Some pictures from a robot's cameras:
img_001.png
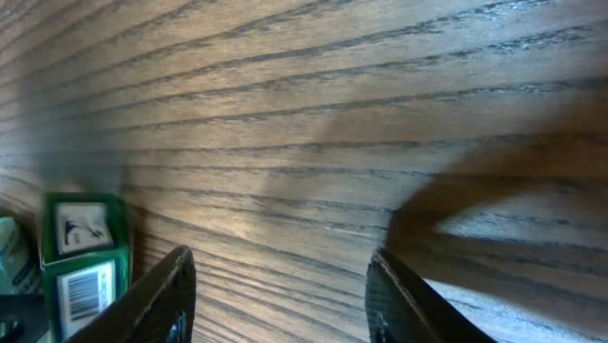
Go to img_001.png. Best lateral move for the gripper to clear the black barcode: right.
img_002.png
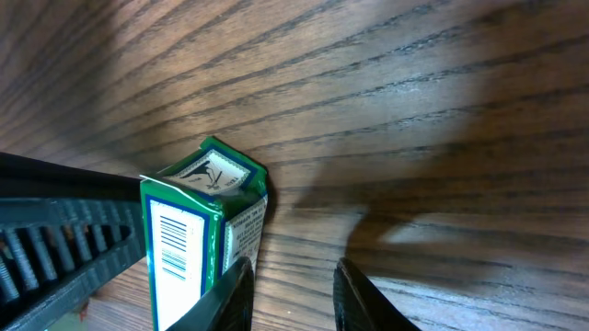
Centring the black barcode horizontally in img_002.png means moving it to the right.
